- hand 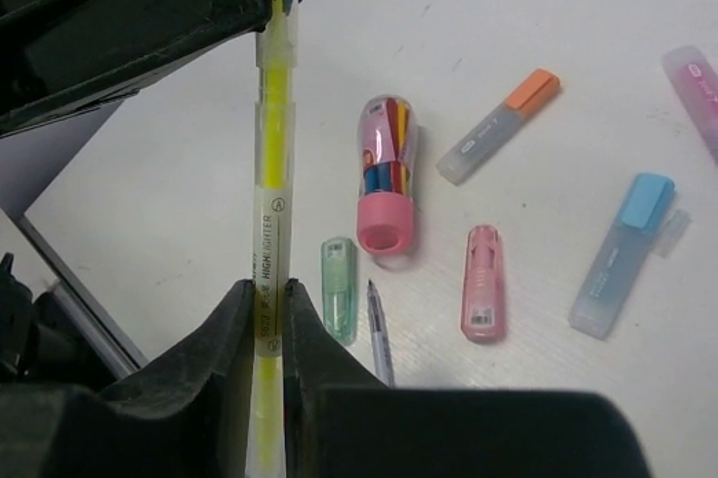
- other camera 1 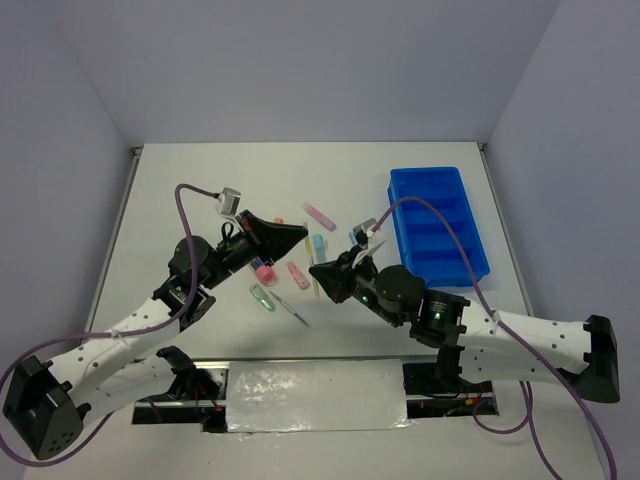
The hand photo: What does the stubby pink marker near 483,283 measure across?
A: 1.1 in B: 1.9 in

A

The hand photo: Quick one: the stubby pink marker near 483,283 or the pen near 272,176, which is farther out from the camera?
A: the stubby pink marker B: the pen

A

